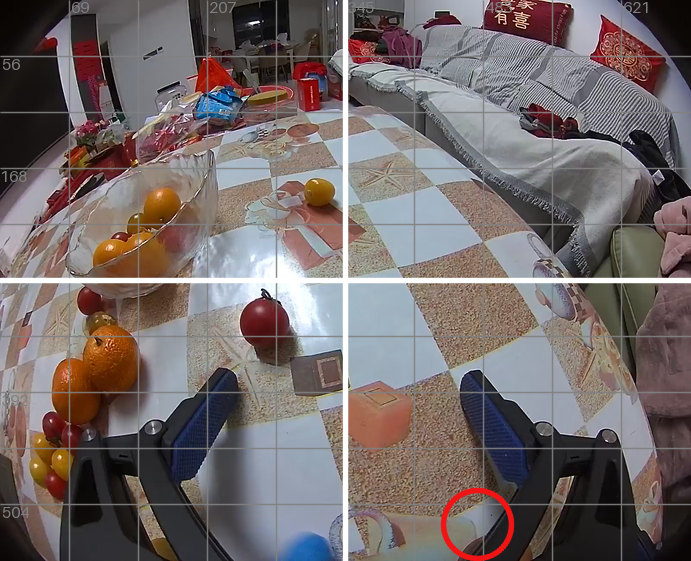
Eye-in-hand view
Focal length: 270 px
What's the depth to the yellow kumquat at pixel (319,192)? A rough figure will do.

7 inches

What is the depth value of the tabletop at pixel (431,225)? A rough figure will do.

7 inches

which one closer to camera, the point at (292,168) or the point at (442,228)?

The point at (442,228)

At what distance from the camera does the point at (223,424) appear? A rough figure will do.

4 inches

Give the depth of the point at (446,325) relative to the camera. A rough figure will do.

5 inches

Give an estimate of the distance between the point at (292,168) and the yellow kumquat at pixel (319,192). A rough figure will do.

3 inches

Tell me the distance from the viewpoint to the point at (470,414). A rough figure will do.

4 inches

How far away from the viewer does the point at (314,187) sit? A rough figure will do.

7 inches

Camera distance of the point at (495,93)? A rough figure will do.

40 inches

